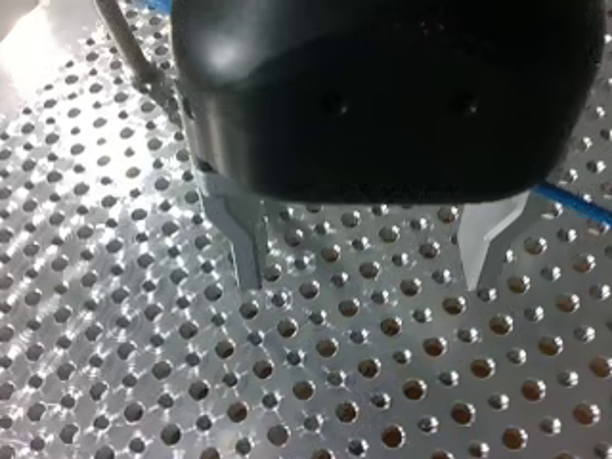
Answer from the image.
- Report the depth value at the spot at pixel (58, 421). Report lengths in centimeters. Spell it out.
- twenty-five centimetres
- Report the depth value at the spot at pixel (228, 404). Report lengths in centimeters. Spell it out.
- twenty-four centimetres
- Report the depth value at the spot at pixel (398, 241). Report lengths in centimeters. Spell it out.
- twenty-six centimetres
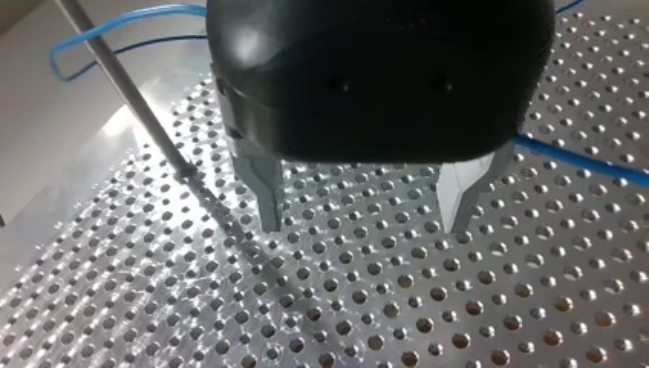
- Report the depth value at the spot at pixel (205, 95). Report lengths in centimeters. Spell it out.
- forty-two centimetres
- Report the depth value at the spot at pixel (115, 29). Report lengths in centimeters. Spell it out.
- fifty-three centimetres
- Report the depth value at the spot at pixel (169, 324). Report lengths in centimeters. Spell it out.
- twenty-nine centimetres
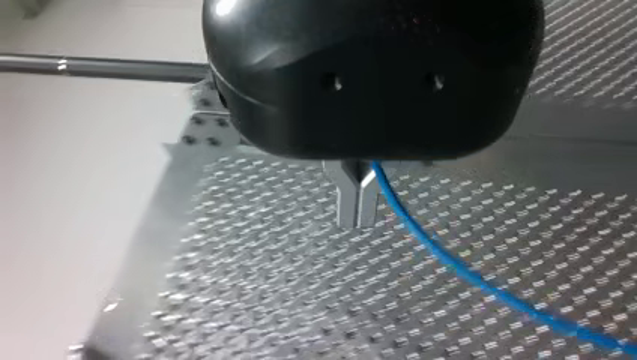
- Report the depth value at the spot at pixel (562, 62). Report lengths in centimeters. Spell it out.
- fifty-four centimetres
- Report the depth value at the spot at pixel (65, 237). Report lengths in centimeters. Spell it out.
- forty-eight centimetres
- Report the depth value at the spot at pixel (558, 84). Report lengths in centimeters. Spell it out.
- fifty-two centimetres
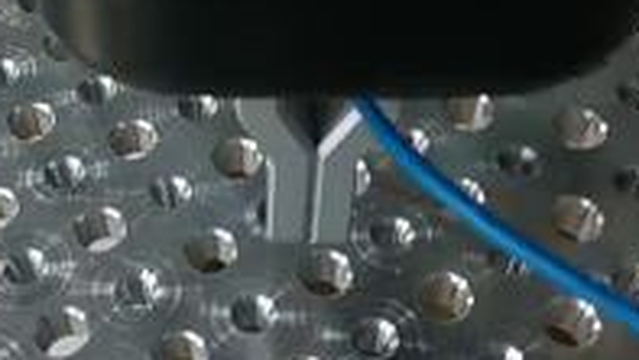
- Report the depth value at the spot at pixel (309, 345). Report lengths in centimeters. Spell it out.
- sixteen centimetres
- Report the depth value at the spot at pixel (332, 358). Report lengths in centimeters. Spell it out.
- sixteen centimetres
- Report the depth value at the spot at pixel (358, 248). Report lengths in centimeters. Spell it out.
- seventeen centimetres
